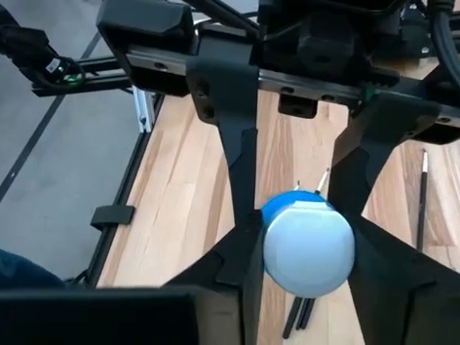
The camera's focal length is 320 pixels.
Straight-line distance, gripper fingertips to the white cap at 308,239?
Approximately 0.019 meters.
